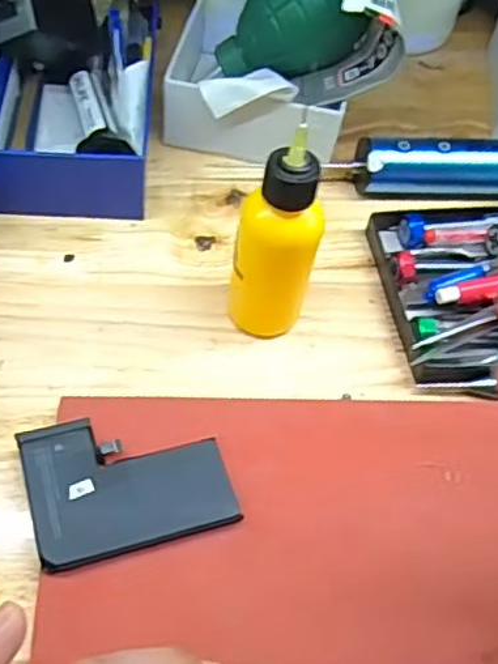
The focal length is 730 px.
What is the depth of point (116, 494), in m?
0.29
